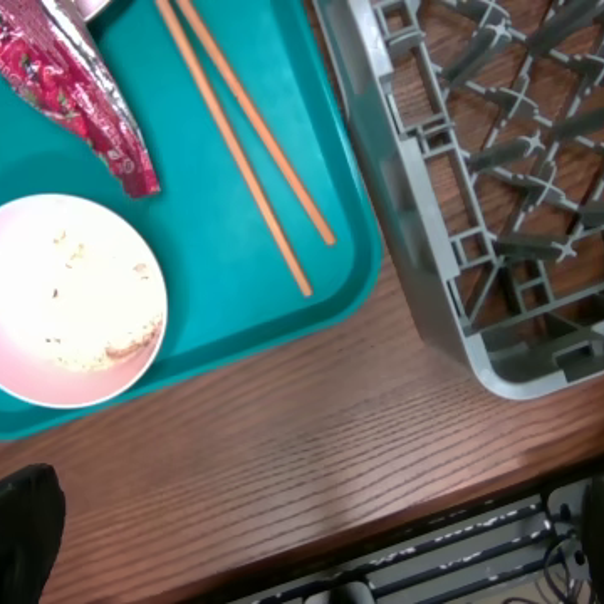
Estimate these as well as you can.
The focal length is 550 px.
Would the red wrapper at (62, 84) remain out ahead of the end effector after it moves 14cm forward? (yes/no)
yes
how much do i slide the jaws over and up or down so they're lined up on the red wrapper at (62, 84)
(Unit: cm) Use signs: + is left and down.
14, -5
